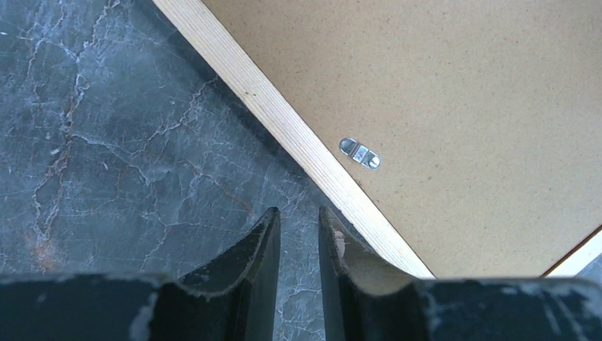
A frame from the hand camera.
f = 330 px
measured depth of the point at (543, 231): 187 millimeters
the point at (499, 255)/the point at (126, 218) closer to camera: the point at (126, 218)
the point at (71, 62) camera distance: 142 millimeters
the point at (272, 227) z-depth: 114 millimeters
